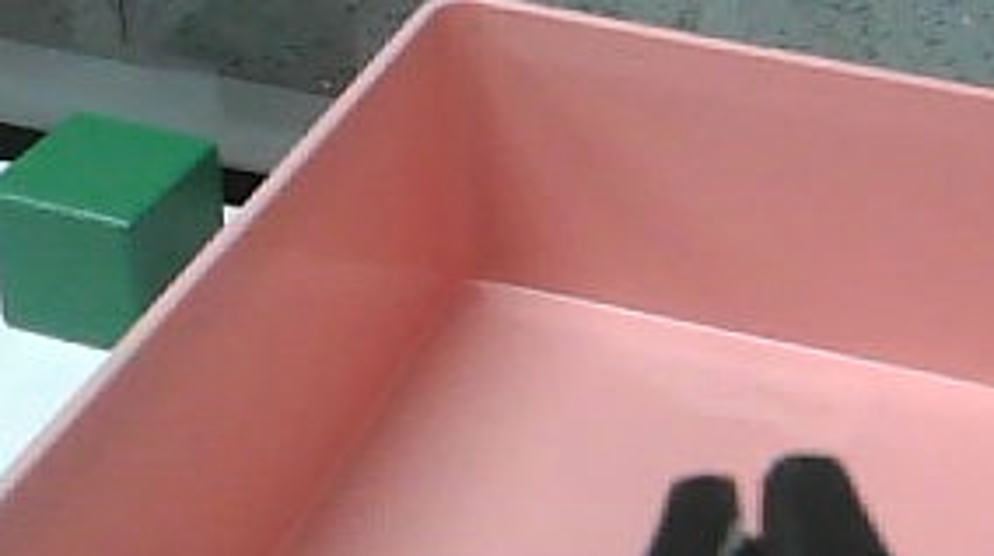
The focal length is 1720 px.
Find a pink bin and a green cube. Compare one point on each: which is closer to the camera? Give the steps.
Pink bin: at (572, 264), depth ≈ 54.5 cm
Green cube: at (99, 218), depth ≈ 49.4 cm
Comparison: 49.4 < 54.5
Closer to the camera: green cube
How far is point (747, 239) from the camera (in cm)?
52.6
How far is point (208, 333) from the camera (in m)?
0.394
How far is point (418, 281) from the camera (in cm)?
51.3
